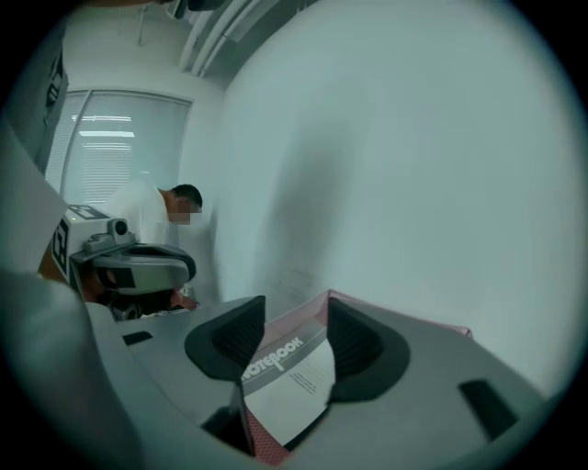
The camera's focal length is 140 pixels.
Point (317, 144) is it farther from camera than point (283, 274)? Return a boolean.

False

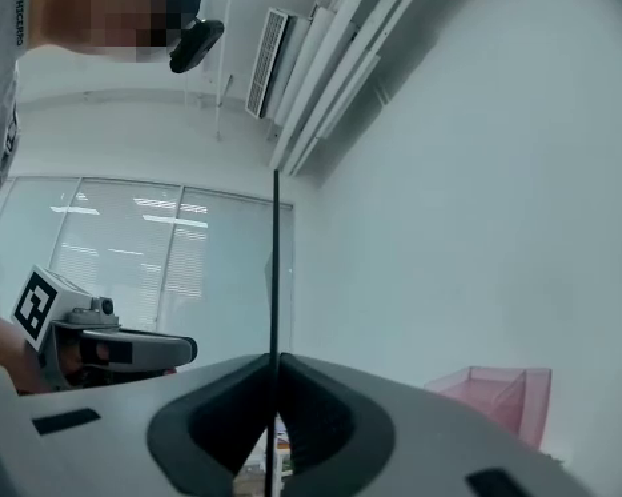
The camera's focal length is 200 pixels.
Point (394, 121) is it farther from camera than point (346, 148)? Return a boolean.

False

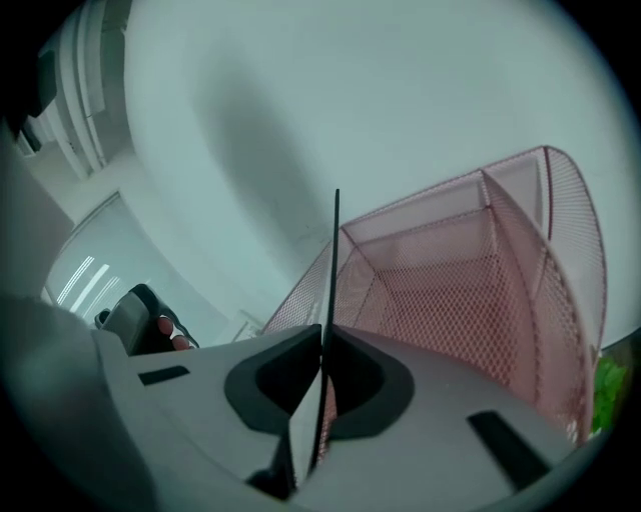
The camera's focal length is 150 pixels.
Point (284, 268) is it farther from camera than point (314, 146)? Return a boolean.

True

